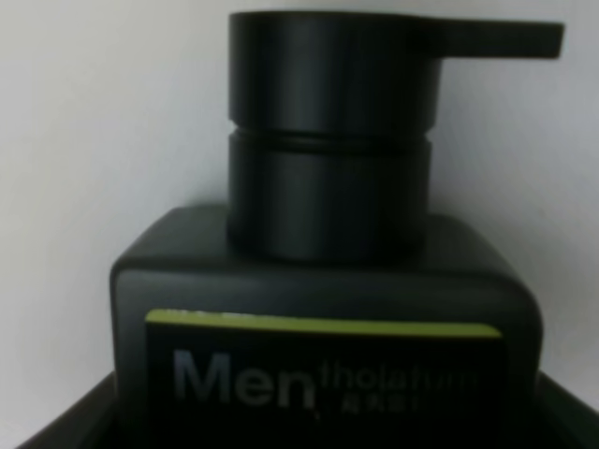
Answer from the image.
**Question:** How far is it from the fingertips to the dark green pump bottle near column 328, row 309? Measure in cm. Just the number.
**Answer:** 6.4

